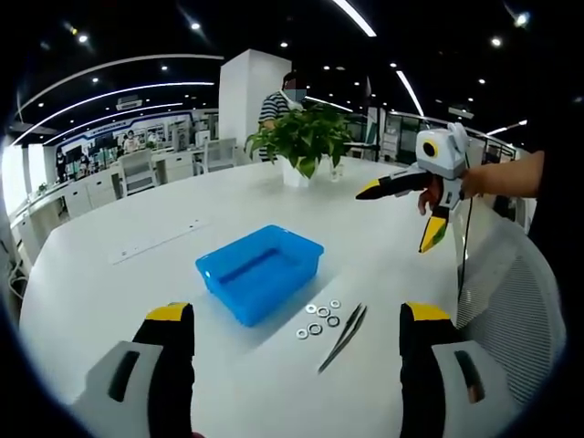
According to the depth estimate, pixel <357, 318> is 234 millimeters from the camera.
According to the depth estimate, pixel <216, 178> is 911 millimeters from the camera.
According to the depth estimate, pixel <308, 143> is 557 millimeters from the camera.
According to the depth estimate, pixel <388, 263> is 346 millimeters from the camera.
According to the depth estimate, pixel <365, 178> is 994 millimeters from the camera.
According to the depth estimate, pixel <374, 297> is 268 millimeters from the camera.
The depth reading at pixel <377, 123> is 1681 millimeters.
